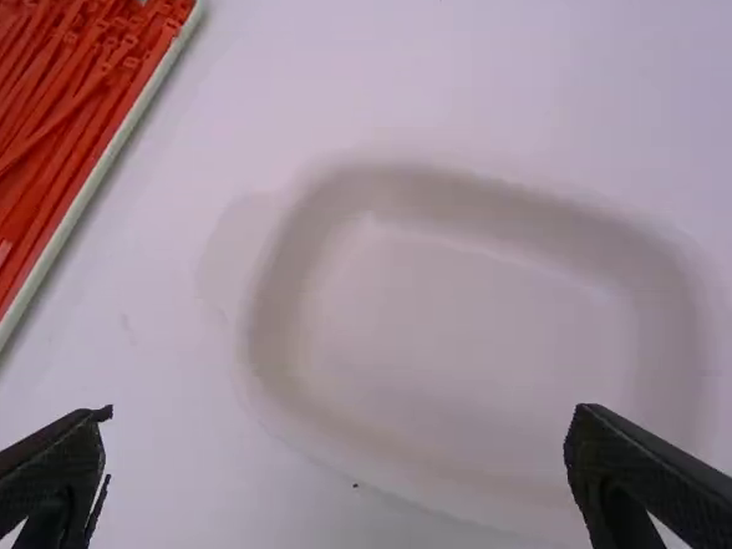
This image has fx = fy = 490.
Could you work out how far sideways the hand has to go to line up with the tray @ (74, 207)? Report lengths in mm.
Left by 149 mm

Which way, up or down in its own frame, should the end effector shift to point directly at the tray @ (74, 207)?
Down

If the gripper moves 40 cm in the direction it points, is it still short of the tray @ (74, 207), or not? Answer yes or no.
No

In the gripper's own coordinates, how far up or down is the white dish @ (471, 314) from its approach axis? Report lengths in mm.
Down by 58 mm

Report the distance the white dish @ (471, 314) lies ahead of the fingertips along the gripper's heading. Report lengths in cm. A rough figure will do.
13 cm

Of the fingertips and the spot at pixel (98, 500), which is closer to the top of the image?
The fingertips

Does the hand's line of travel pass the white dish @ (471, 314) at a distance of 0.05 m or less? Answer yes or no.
No

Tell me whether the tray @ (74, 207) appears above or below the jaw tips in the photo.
Above

